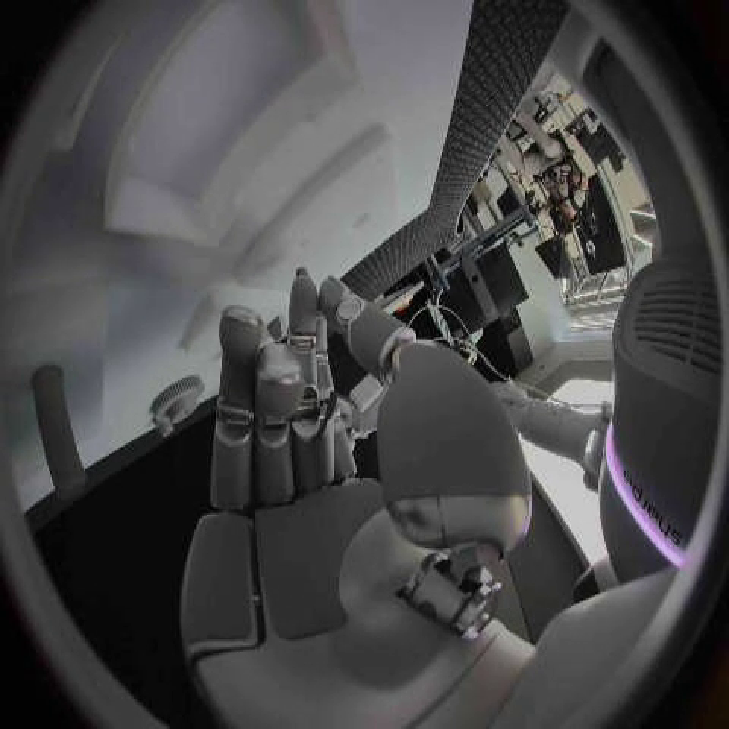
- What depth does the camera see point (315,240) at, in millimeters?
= 133
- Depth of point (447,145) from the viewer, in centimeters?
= 12.1
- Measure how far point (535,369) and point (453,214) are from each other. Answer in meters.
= 3.612
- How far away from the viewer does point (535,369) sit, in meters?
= 2.632
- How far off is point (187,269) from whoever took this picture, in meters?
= 0.074
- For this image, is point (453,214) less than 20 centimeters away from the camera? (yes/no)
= no
